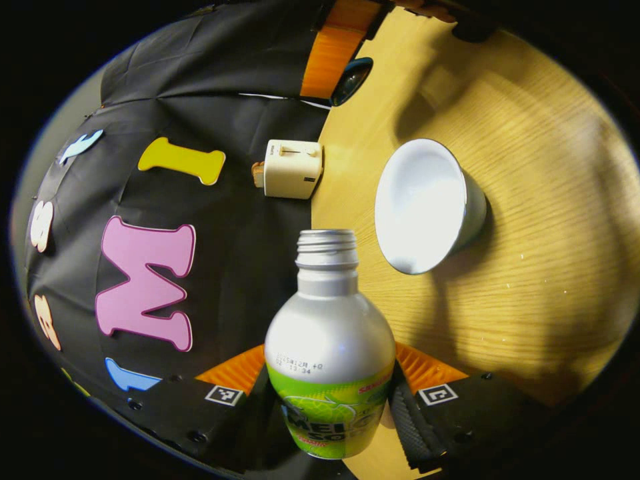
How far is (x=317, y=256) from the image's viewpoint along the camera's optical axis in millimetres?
89

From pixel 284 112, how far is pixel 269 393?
0.758 metres

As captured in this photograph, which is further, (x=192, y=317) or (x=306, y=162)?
(x=306, y=162)

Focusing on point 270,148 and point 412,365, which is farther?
point 270,148

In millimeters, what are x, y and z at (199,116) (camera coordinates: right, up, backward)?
(-390, 443, -489)

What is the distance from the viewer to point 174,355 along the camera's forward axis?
0.340 metres

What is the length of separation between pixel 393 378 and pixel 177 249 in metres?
0.519

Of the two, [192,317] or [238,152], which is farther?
[238,152]

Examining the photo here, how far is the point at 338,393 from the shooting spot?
0.067 meters

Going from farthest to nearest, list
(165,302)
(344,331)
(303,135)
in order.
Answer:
(303,135) → (165,302) → (344,331)

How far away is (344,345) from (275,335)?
3.2 centimetres

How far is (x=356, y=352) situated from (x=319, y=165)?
0.507 metres

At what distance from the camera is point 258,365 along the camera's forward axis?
93 millimetres

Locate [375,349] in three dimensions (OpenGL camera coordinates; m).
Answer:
(0.022, -0.052, -0.076)

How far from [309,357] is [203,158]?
66.5cm

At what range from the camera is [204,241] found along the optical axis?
0.477m

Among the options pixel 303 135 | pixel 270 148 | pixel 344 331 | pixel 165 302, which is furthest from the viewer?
pixel 303 135

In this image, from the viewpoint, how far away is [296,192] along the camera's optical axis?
592 millimetres

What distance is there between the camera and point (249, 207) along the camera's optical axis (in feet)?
1.848

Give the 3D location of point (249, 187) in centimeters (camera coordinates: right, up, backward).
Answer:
(-21.0, 17.4, -58.8)

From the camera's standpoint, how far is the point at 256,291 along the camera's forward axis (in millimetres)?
487

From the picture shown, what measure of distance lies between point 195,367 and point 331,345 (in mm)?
500

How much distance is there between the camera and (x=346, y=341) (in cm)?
7.4
